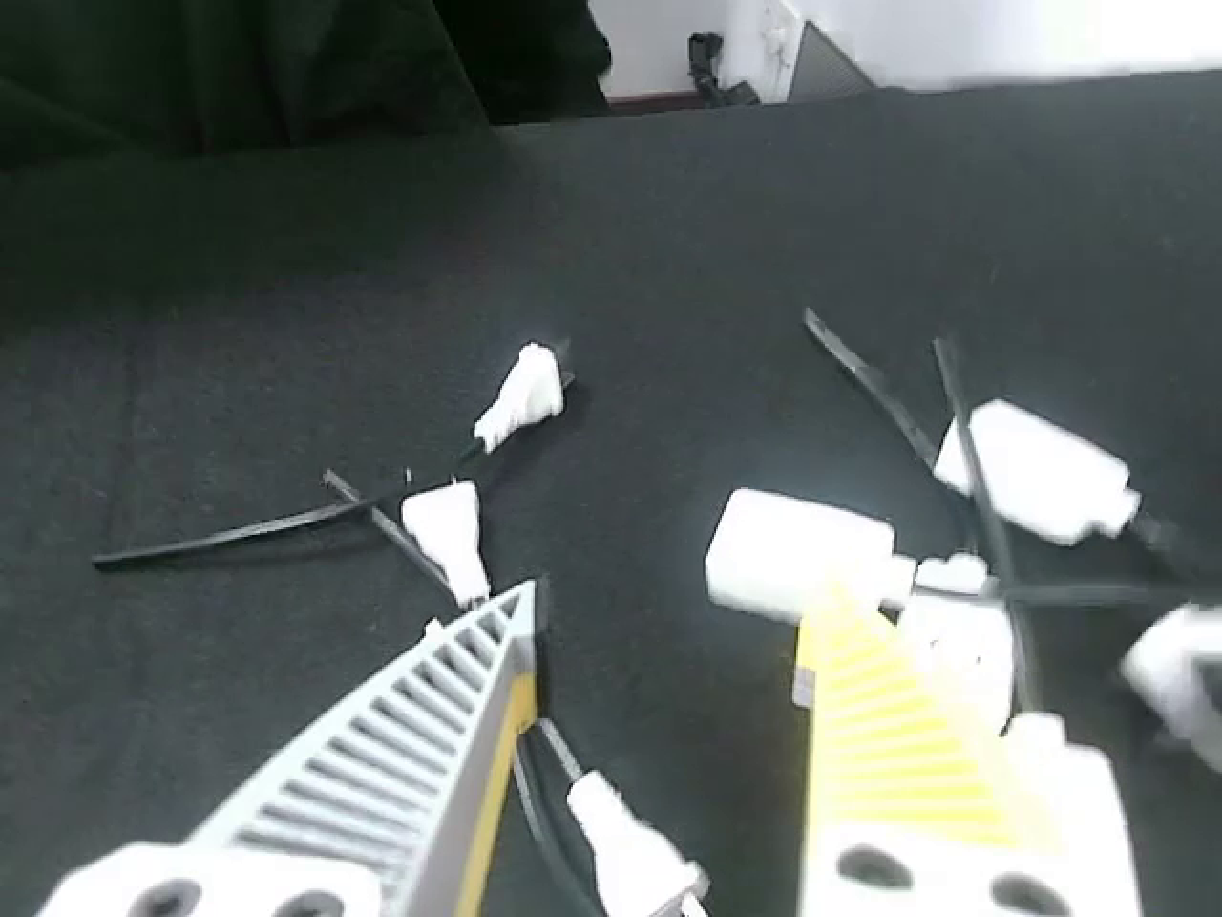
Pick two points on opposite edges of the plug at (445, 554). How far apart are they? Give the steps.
Real size ~ 3.2 cm
Edge pixels: (437, 490), (450, 591)
Size in the image = sqrt((450 - 437)**2 + (591 - 490)**2) = 102 px
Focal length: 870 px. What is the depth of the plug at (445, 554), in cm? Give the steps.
Depth = focal length * real size / size in the image = 870 * 3.2 / 102 = 27.3 cm
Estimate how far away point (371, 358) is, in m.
0.312
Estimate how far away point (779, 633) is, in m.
0.249
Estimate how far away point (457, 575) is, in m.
0.253
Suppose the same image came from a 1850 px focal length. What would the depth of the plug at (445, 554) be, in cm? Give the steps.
Depth = focal length * real size / size in the image = 1850 * 3.2 / 102 = 58.0 cm
